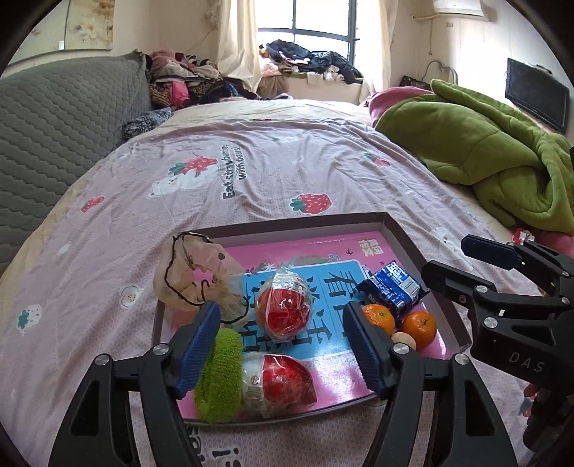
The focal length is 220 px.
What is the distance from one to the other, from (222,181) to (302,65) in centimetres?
263.3

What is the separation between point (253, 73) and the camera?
174.9cm

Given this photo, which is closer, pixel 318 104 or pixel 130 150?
pixel 130 150

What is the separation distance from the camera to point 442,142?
47.6cm

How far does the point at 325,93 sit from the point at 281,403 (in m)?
2.94

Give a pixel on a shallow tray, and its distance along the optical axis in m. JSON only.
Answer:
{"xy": [394, 240], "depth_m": 0.288}

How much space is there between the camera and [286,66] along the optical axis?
1971mm

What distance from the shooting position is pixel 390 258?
0.28 metres

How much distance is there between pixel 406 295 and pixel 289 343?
5.06 inches

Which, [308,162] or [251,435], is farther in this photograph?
[308,162]

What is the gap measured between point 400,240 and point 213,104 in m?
1.50

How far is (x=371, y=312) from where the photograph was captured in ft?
0.61

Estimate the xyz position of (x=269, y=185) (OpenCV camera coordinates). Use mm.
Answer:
(-25, -114, 404)

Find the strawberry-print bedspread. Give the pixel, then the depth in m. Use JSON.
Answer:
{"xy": [250, 172], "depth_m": 0.435}

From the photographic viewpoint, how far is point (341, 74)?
6.691ft

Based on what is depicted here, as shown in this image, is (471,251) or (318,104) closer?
(471,251)

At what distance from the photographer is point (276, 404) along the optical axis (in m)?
0.12

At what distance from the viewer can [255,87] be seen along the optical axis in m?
1.80

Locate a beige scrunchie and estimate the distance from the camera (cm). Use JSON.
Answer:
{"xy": [187, 276], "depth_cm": 19.4}

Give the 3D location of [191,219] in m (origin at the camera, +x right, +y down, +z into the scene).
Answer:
(-0.147, -0.042, 0.330)

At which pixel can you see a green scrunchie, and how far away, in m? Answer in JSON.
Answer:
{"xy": [218, 373], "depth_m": 0.122}
